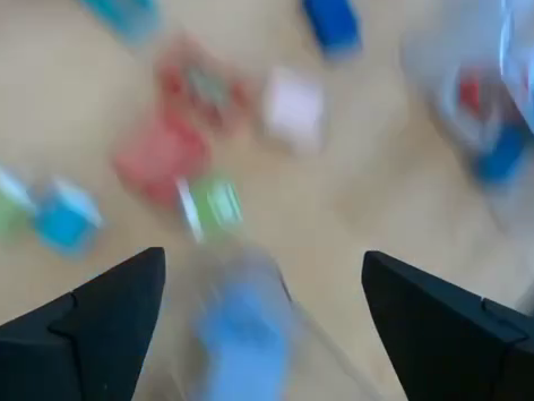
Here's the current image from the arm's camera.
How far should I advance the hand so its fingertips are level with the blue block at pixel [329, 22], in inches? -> Approximately 9.4 inches.
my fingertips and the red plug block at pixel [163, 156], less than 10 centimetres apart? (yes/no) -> No
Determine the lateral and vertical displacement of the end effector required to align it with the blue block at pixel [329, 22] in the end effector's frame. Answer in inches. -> The gripper should go 2.9 inches to the right and 3.6 inches up.
